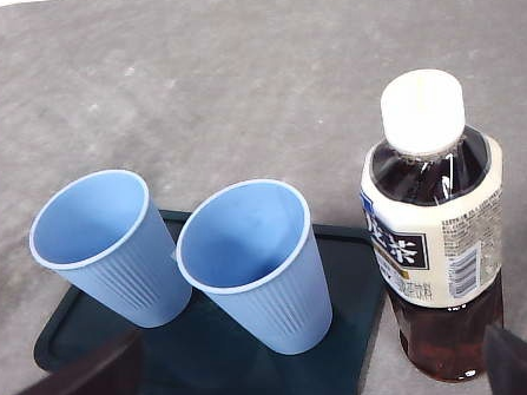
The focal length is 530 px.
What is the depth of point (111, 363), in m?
0.10
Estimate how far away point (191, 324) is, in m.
0.41
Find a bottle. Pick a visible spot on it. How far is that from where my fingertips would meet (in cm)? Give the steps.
Where the fingertips would meet: at (317, 344), depth ~ 12.3 cm
Bottle: at (430, 177), depth ~ 21.0 cm
Forward = object depth - fingertip depth = 21.0 - 12.3 = 8.7 cm
Right of the fingertips ~ 4.5 cm
Down from the fingertips ~ -4.5 cm
Total distance = sqrt(forward**2 + right**2 + down**2) = sqrt(8.7**2 + 4.5**2 + (-4.5)**2) = 10.8 cm
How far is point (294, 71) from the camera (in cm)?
58.7
